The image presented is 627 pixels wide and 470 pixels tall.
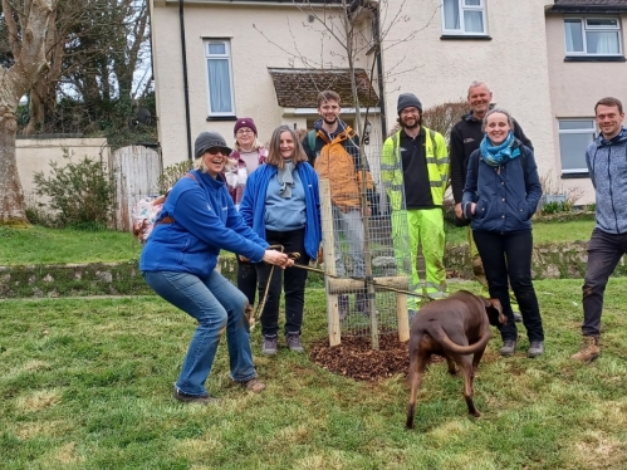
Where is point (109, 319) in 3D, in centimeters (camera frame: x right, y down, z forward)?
(-210, 88, 802)

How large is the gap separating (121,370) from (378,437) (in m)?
2.49

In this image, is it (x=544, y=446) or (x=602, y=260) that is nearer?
(x=544, y=446)

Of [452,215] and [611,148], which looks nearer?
[611,148]

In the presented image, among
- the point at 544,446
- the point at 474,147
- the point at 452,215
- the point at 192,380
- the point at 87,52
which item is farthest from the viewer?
the point at 87,52

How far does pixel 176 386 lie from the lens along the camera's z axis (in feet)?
18.4

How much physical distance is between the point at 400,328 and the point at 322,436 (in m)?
1.89

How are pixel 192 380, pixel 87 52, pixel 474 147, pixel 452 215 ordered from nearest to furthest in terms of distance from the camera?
pixel 192 380, pixel 474 147, pixel 452 215, pixel 87 52

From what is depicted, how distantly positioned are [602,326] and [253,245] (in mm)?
3895

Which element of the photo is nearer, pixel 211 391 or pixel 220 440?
pixel 220 440

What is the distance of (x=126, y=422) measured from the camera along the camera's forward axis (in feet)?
17.1

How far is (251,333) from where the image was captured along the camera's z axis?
23.7ft

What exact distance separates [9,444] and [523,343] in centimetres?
420

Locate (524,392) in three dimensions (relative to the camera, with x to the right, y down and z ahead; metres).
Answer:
(1.57, 1.17, 5.51)

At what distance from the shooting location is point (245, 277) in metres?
6.38

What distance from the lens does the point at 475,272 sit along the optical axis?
267 inches

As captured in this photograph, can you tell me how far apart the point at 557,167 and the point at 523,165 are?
13.9 m

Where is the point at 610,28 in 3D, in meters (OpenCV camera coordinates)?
(8.10, -5.66, 20.13)

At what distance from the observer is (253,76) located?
18566mm

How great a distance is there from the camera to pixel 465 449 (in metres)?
4.60

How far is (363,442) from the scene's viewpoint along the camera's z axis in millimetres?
4788

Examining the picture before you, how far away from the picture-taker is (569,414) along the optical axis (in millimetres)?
5118

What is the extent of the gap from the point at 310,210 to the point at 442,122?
10.0m
